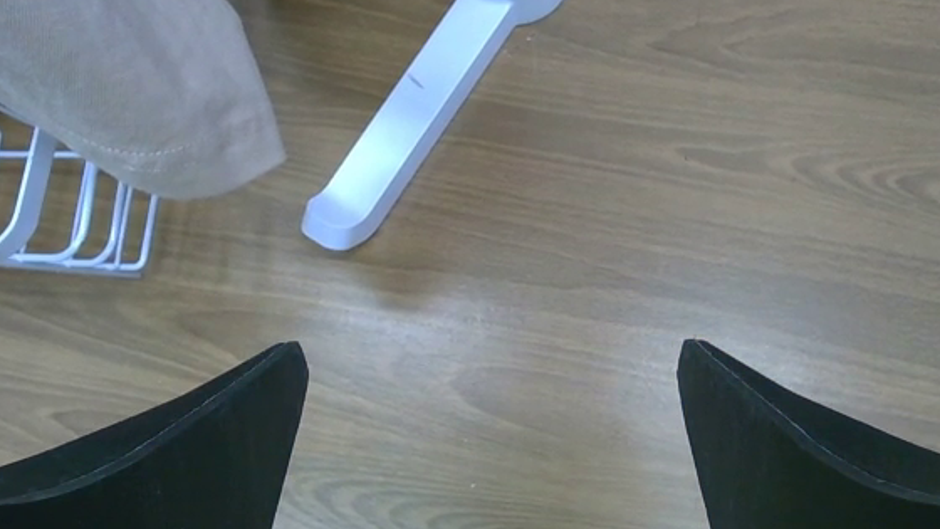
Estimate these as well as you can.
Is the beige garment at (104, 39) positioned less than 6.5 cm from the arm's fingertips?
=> No.
